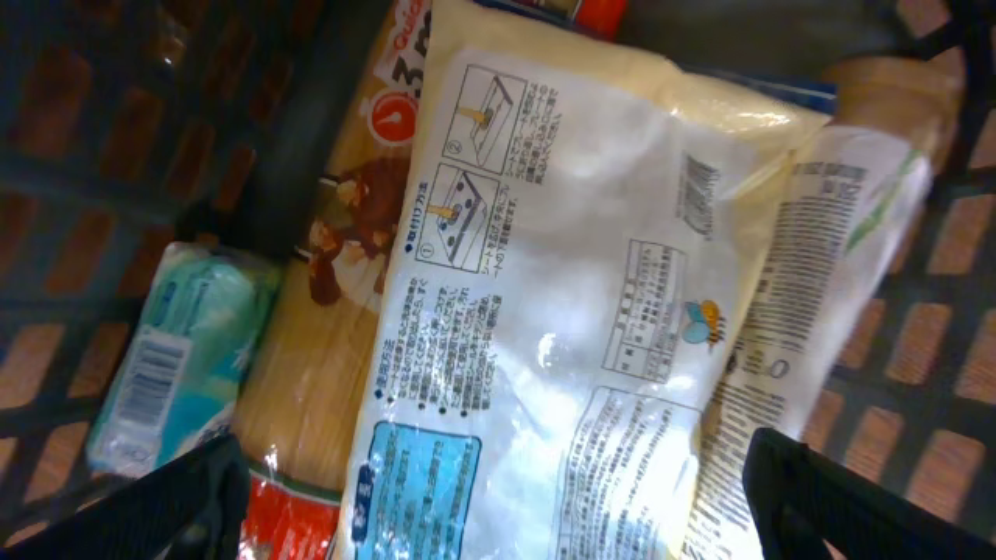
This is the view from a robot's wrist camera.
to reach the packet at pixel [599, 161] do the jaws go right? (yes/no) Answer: Yes
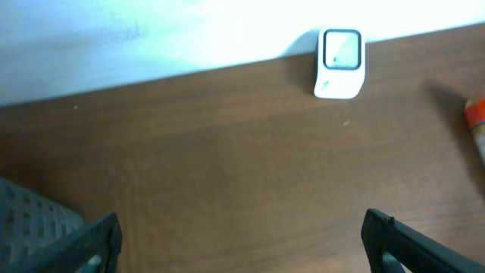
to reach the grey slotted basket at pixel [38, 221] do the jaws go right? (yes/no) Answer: No
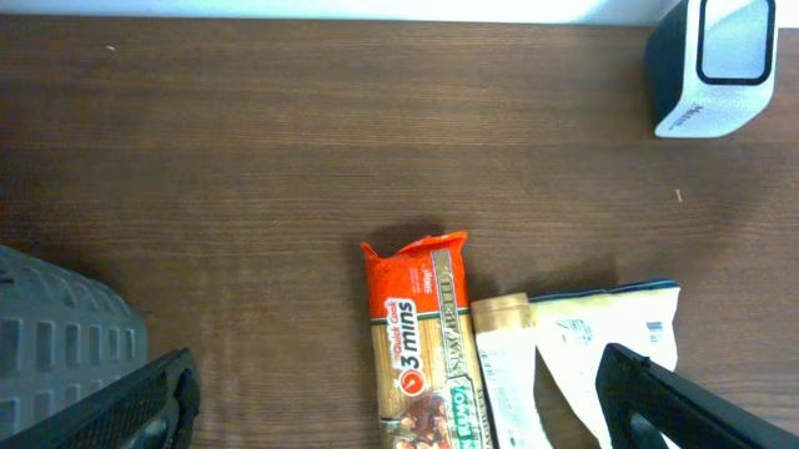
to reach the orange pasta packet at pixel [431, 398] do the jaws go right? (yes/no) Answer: Yes
